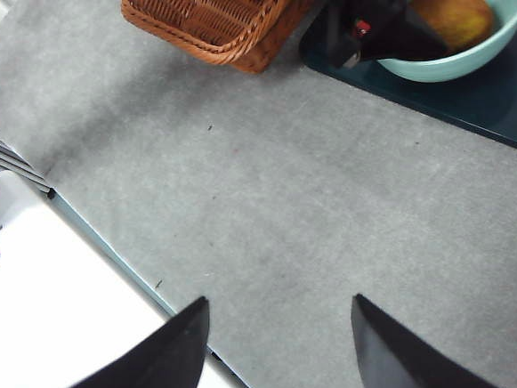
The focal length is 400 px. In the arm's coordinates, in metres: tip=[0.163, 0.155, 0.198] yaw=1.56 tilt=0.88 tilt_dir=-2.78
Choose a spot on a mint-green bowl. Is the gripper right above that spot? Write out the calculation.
Mint-green bowl: pixel (430, 71)
Going straight down, the gripper lands at: (384, 357)
Gap right in the picture ~ 0.059 m
Gap up in the picture ~ 0.186 m
Picture right, in the arm's axes = (cos(yaw), sin(yaw)) = (cos(1.56), sin(1.56)) = (0.011, 1.000)
Picture up, in the arm's axes = (-sin(yaw), cos(yaw)) = (-1.000, 0.011)
Move = gap right * picture right + gap up * picture up = 0.059 * (0.011, 1.000) + 0.186 * (-1.000, 0.011) = (-0.185, 0.061) m
Goal = tip + move = (0.163, 0.155) + (-0.185, 0.061) = (-0.022, 0.216) m
Distance to move = sqrt((-0.185)**2 + 0.061**2) = 0.195 m
Lined up (within 0.02 m)? 0.195 >= 0.02, so no
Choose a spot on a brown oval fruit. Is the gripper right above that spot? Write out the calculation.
Brown oval fruit: pixel (462, 21)
Going straight down, the gripper lands at: (384, 357)
Gap right in the picture ~ 0.086 m
Gap up in the picture ~ 0.216 m
Picture right, in the arm's axes = (cos(yaw), sin(yaw)) = (cos(1.56), sin(1.56)) = (0.011, 1.000)
Picture up, in the arm's axes = (-sin(yaw), cos(yaw)) = (-1.000, 0.011)
Move = gap right * picture right + gap up * picture up = 0.086 * (0.011, 1.000) + 0.216 * (-1.000, 0.011) = (-0.215, 0.088) m
Goal = tip + move = (0.163, 0.155) + (-0.215, 0.088) = (-0.052, 0.243) m
Distance to move = sqrt((-0.215)**2 + 0.088**2) = 0.232 m
Lined up (within 0.02 m)? 0.232 >= 0.02, so no
